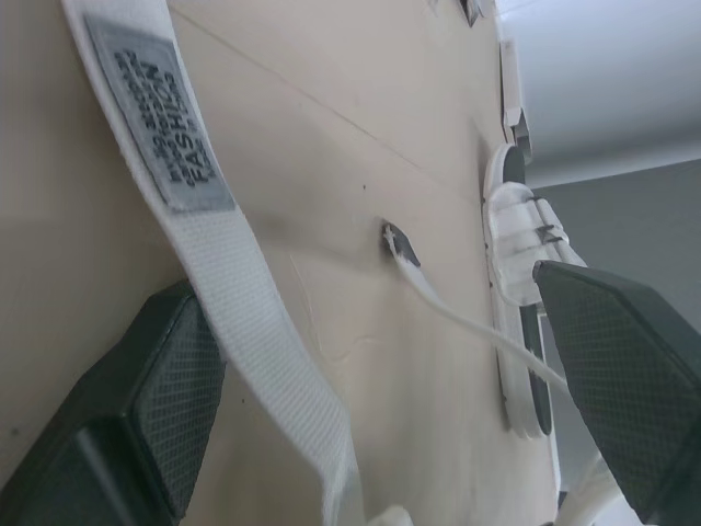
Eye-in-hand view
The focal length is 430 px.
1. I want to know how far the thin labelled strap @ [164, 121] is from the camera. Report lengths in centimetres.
7.6
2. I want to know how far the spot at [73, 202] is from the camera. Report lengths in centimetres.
7.2
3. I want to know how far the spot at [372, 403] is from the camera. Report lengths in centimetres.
15.0
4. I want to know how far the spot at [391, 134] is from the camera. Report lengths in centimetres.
20.7
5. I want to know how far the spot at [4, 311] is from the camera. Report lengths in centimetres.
6.4
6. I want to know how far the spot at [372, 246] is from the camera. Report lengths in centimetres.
17.2
